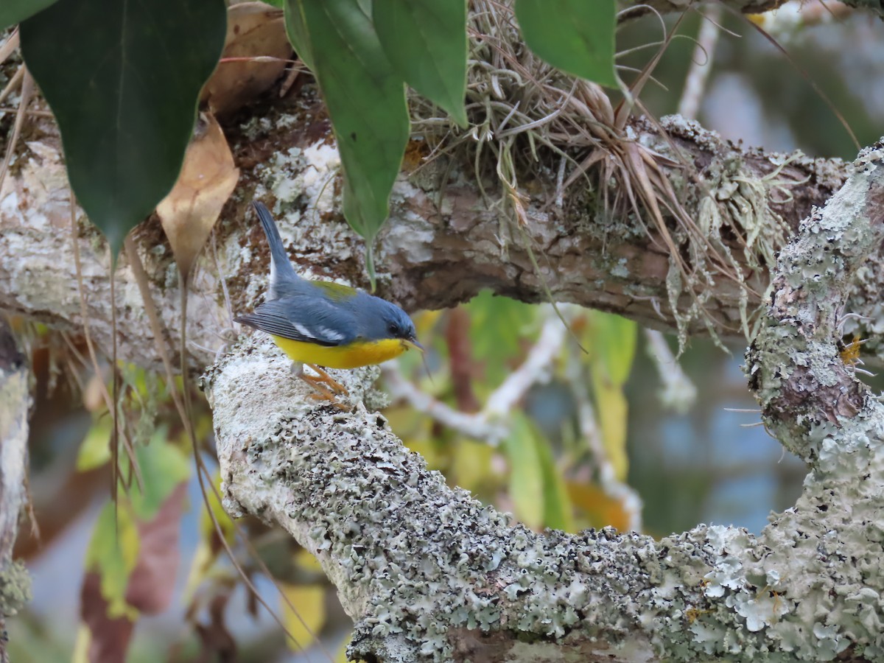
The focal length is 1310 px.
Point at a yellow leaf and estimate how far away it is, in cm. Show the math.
Pixel: (199, 193)
Edges: (177, 267), (216, 122)
Size in the image = √((216 − 177)² + (267 − 122)²) = 150 px
True size ≈ 6.5 cm
Distance from the camera = focal length × true size / size in the image = 1310 × 6.5 / 150 = 56.8 cm
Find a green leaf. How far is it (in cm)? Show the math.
Pixel: (525, 471)
Edges: (517, 411), (533, 527)
Size in the image = √((533 − 517)² + (527 − 411)²) = 117 px
True size ≈ 8.1 cm
Distance from the camera = focal length × true size / size in the image = 1310 × 8.1 / 117 = 90.7 cm
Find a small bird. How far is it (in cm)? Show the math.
Pixel: (326, 319)
Edges: (252, 206), (386, 359)
Size in the image = √((386 − 252)² + (359 − 206)²) = 203 px
True size ≈ 9.0 cm
Distance from the camera = focal length × true size / size in the image = 1310 × 9.0 / 203 = 58.1 cm
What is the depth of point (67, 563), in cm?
123.8
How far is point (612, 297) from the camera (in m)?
0.615
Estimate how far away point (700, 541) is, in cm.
42.7
